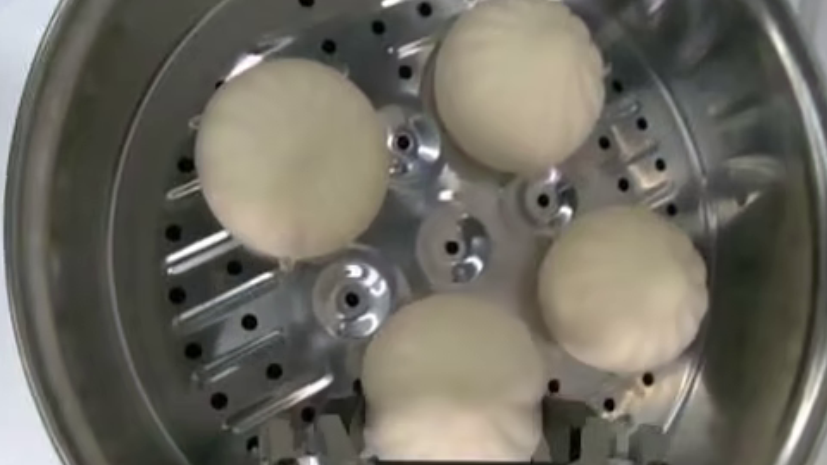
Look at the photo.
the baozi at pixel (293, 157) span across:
0.07 m.
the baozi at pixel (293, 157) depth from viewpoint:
0.20 m.
